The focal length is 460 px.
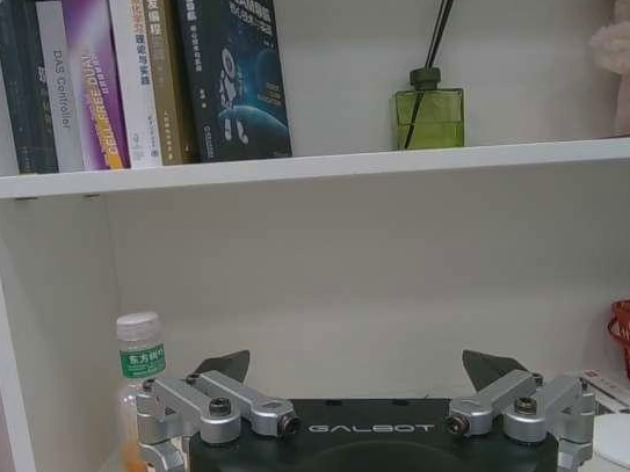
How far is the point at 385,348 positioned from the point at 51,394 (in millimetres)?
427

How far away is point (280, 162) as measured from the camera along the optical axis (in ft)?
1.323

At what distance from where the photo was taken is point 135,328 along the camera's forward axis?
441mm

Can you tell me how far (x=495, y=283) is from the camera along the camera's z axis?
669mm

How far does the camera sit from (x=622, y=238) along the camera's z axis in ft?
2.193

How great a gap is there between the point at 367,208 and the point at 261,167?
0.309 meters

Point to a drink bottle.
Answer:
(131, 434)

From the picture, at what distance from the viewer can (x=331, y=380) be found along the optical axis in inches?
26.62

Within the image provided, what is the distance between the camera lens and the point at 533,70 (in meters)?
0.637

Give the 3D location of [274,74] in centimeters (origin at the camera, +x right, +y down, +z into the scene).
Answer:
(-5.1, -20.5, 59.4)

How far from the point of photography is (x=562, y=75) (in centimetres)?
63.9

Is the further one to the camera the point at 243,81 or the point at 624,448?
the point at 243,81

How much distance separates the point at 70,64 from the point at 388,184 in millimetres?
403

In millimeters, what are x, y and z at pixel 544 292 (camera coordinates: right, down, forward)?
(348, 86, 673)

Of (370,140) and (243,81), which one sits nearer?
(243,81)

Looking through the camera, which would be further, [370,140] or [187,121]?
[370,140]

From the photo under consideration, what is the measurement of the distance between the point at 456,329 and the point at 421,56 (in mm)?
396

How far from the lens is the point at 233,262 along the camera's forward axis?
0.655m
